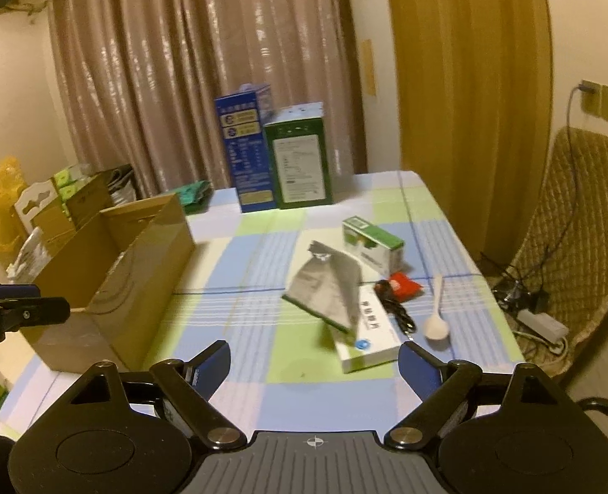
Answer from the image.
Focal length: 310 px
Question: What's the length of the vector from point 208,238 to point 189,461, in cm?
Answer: roughly 65.1 centimeters

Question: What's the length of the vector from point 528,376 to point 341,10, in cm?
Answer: roughly 167.3 centimeters

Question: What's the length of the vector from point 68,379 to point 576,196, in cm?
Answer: roughly 114.8 centimeters

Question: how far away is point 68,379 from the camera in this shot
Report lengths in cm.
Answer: Roughly 36.5 centimeters.

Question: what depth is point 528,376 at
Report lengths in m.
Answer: The depth is 0.066 meters.

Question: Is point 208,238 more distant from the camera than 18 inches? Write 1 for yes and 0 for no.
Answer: 1

